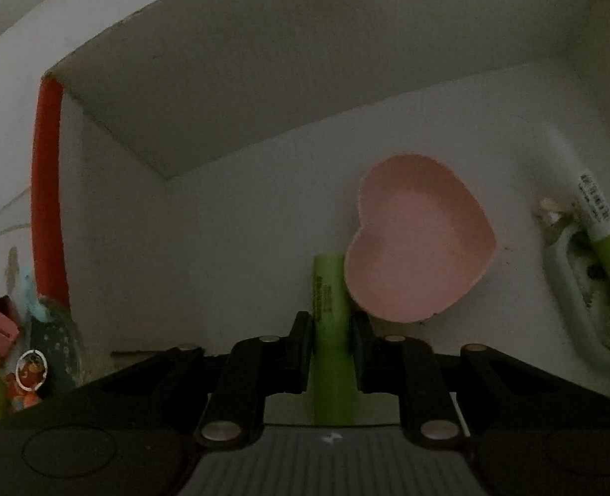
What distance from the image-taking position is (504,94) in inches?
6.79

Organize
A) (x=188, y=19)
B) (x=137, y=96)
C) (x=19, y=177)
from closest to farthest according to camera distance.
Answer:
(x=188, y=19)
(x=137, y=96)
(x=19, y=177)

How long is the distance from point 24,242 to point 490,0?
1.052ft

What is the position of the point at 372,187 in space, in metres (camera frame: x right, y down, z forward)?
(0.028, -0.025, 0.150)

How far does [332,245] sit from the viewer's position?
170 mm

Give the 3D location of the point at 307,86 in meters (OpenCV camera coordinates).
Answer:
(0.000, -0.073, 0.159)

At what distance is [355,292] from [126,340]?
84 mm

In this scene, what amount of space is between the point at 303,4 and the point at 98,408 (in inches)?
5.43

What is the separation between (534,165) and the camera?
0.534ft

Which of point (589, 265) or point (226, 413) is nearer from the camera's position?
point (226, 413)

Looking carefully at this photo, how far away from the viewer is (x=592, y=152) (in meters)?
0.154

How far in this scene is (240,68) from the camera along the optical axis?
13.6 centimetres

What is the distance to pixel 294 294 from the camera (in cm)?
17.0

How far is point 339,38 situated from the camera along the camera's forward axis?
134 mm

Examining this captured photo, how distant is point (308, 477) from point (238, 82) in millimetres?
144

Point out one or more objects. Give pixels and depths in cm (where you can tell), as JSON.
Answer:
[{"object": "pink heart-shaped dish", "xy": [417, 249]}, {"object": "green stick", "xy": [331, 288], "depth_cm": 14.1}, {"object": "white box", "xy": [285, 73], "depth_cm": 14.7}, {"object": "white-and-green tube", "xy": [604, 234], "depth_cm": 12.5}, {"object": "clear correction-tape dispenser", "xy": [578, 288]}]

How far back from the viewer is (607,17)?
115 mm

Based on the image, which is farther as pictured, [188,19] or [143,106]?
[143,106]
